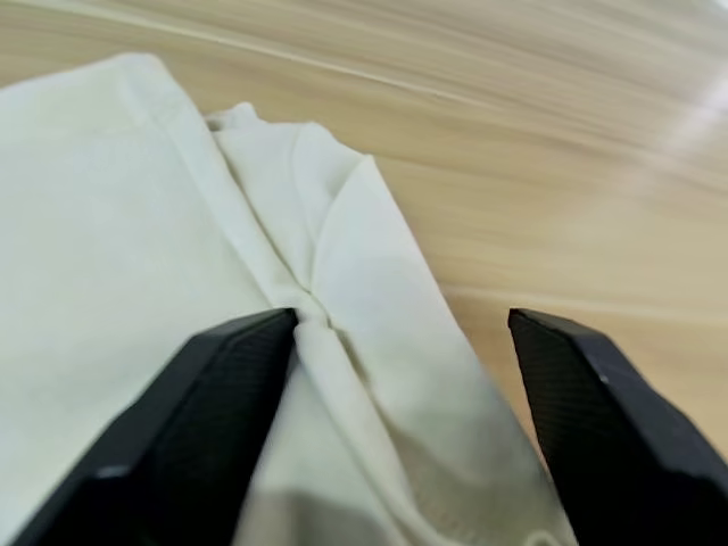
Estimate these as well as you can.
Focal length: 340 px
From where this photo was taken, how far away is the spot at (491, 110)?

18.9 cm.

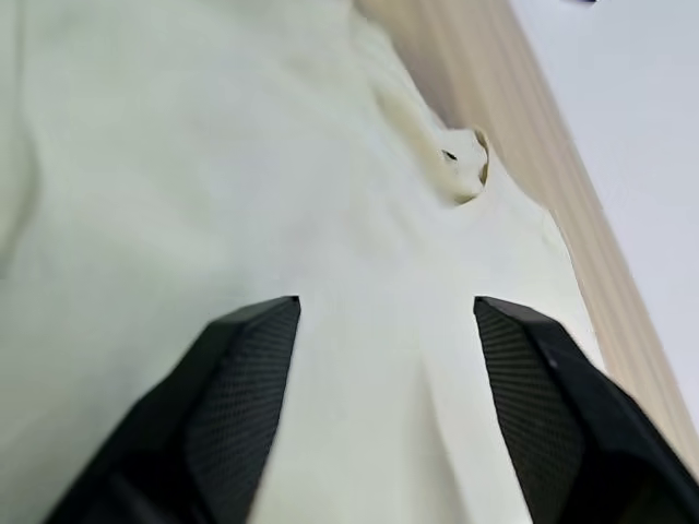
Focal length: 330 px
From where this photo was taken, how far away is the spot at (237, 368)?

6.4 cm.

